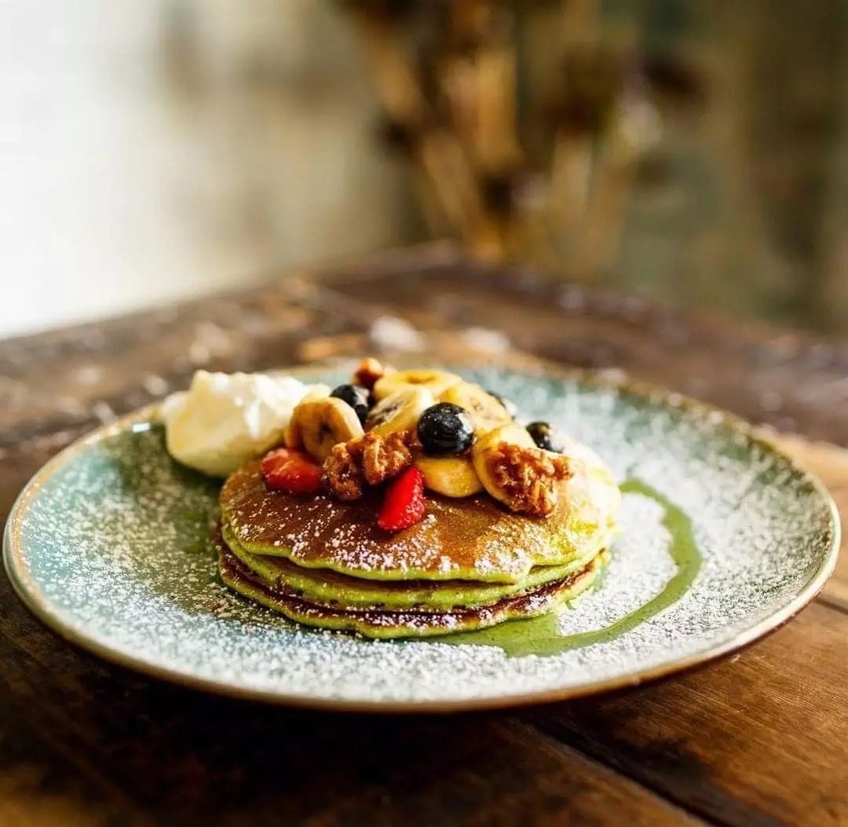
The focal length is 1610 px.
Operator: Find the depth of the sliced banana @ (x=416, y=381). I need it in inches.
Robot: I'd estimate 24 in.
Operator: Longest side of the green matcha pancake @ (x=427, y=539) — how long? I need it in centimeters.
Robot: Probably 12 cm.
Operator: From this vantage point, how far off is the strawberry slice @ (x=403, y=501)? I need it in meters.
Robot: Somewhere near 0.52 m.
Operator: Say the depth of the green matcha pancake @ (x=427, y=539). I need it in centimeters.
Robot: The camera is 51 cm from the green matcha pancake @ (x=427, y=539).
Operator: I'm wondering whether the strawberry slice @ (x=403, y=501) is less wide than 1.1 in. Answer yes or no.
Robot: yes
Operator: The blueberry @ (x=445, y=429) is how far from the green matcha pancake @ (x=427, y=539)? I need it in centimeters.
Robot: Close to 4 cm.
